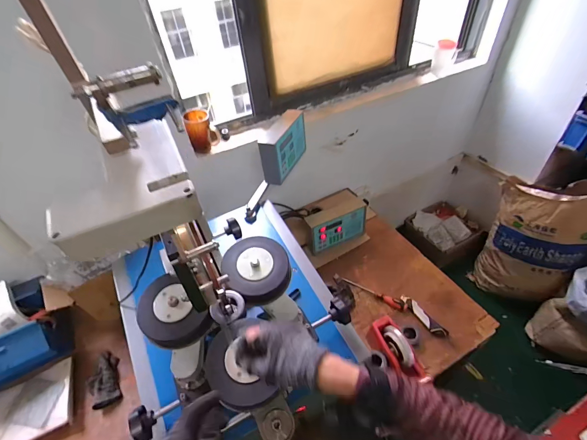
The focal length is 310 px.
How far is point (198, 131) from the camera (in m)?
0.95
